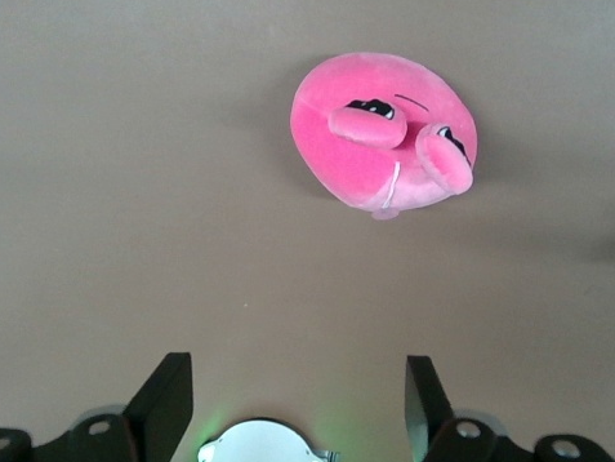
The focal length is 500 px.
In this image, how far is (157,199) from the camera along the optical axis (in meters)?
0.610

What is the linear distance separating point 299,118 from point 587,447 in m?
0.413

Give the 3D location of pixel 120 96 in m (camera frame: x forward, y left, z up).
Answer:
(0.572, 0.213, 0.154)

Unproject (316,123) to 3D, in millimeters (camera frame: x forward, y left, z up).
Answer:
(453, -8, 98)

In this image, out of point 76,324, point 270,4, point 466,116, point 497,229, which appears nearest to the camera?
point 466,116

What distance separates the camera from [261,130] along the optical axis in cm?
56.7

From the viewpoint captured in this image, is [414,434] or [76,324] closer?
[414,434]

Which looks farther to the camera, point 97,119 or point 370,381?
point 370,381

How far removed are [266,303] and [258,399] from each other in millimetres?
146

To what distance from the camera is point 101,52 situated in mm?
557

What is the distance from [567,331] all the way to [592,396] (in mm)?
105

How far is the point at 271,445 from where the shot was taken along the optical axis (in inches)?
27.29

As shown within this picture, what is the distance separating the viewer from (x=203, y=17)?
0.532 meters

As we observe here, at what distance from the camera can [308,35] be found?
52.6 cm

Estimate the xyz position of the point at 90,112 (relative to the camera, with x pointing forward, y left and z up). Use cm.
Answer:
(58.2, 25.1, 13.7)

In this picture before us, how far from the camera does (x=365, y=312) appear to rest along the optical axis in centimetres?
63.1

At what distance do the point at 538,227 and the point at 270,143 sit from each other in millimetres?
327

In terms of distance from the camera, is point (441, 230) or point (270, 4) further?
point (441, 230)

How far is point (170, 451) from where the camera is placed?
140 millimetres

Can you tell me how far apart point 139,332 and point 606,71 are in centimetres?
64.2

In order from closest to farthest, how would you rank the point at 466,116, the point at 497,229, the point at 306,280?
the point at 466,116
the point at 497,229
the point at 306,280

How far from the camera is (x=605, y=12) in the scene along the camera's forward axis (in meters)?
0.487

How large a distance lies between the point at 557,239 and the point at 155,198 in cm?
48.1
